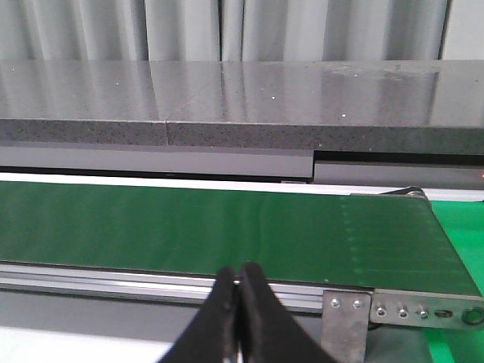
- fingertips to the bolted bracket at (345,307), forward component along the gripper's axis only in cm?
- 15.0 cm
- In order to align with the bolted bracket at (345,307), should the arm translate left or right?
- right
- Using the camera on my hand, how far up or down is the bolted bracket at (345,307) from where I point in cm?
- 11.7 cm down
